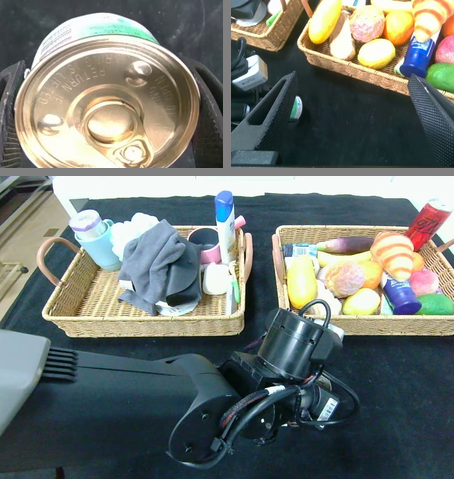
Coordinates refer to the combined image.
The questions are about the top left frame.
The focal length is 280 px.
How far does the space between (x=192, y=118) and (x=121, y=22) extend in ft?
0.14

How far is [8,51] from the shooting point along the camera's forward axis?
13.3 cm

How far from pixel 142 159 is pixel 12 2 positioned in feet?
0.32

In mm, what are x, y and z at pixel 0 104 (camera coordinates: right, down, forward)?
(-37, 7, 89)

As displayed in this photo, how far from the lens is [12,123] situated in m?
0.09

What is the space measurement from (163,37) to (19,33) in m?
0.08

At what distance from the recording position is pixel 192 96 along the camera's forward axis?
98 mm

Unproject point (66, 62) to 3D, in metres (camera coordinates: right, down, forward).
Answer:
(-0.015, -0.007, 0.088)

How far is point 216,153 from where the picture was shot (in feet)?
0.28

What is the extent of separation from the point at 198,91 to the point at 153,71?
0.02 m

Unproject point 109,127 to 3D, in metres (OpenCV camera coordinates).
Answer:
(-0.001, 0.015, 0.097)

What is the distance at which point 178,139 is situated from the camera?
10.3 centimetres

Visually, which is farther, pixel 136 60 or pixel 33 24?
pixel 33 24

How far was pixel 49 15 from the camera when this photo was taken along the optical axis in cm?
14.0

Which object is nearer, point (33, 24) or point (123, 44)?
point (123, 44)

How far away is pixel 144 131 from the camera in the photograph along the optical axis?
0.327 ft

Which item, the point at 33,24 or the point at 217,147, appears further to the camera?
the point at 33,24

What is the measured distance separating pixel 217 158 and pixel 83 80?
0.05 meters

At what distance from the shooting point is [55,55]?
0.281ft

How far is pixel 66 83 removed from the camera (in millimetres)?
90
